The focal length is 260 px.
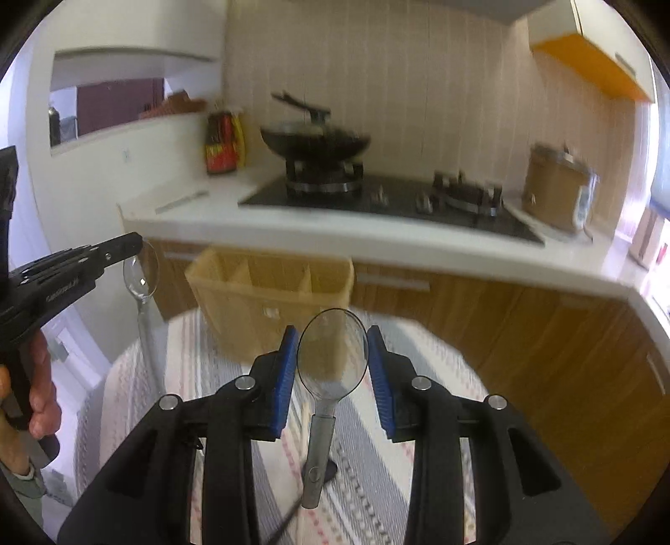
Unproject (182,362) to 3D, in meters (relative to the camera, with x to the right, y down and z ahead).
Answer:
(-0.227, 0.135, 0.326)

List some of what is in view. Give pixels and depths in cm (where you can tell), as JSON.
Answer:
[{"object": "black spoon", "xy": [330, 469]}, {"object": "striped round mat", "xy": [418, 360]}, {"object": "tan divided basket", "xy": [272, 293], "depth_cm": 24.2}, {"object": "wok", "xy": [314, 138], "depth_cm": 51.7}, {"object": "white counter", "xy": [377, 239], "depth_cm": 43.1}, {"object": "wooden stick", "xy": [303, 414], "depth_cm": 27.7}]

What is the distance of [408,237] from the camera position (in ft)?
1.413

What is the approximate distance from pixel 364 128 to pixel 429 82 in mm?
311

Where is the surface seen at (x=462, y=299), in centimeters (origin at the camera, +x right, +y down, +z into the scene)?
(26.8, 5.4, 48.4)

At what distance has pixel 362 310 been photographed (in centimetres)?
53.7

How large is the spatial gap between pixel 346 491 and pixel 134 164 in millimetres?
833

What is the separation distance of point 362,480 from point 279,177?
800mm

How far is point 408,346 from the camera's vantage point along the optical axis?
1.190 ft

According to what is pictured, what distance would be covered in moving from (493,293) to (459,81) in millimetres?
770

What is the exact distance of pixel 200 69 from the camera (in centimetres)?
71.5

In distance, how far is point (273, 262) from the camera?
12.09 inches

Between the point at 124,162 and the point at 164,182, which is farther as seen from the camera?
the point at 164,182

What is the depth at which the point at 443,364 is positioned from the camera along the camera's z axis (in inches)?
13.12

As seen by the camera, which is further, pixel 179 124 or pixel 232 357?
pixel 179 124

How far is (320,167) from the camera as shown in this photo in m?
0.652

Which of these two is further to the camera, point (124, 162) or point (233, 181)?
point (233, 181)

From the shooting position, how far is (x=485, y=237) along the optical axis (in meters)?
0.452
